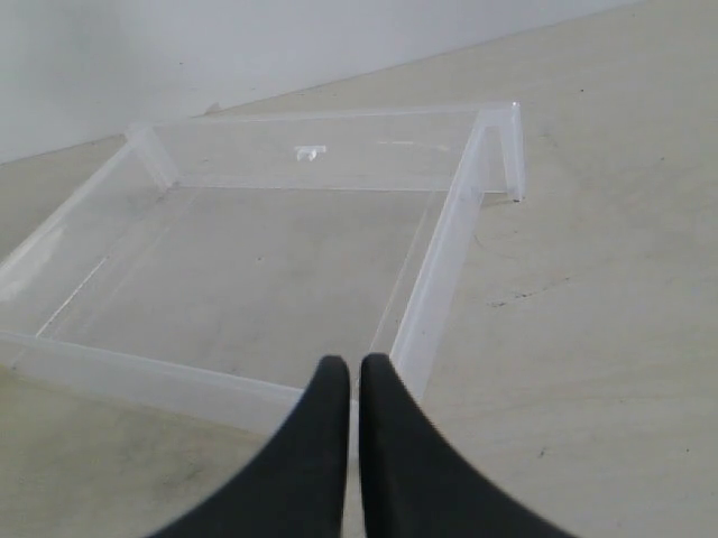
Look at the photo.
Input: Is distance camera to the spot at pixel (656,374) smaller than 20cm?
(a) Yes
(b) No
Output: (b)
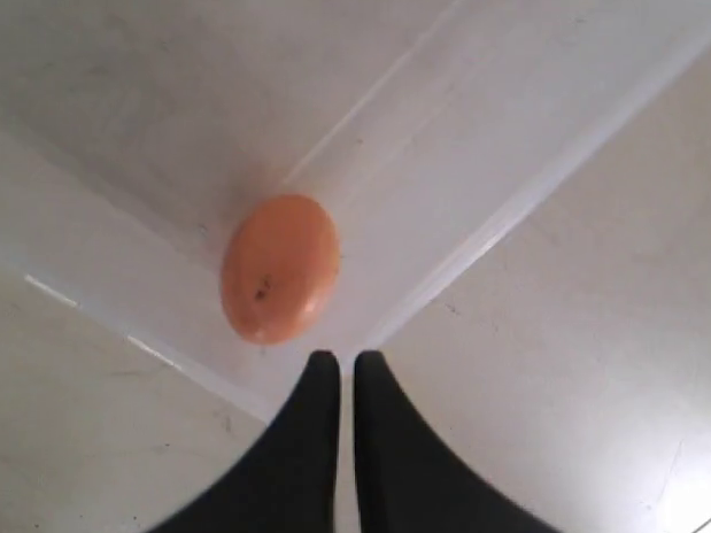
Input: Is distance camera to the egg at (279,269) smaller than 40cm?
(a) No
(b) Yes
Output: (b)
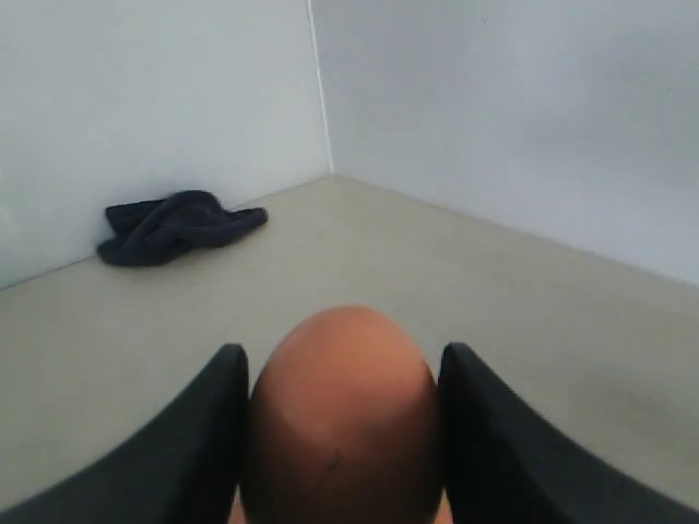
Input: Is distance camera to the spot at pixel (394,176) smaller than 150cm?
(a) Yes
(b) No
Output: (a)
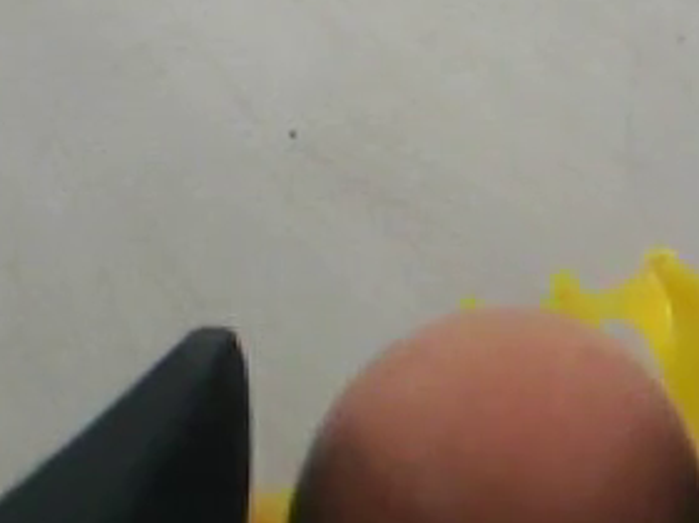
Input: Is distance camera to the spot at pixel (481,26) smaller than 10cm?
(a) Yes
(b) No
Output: (b)
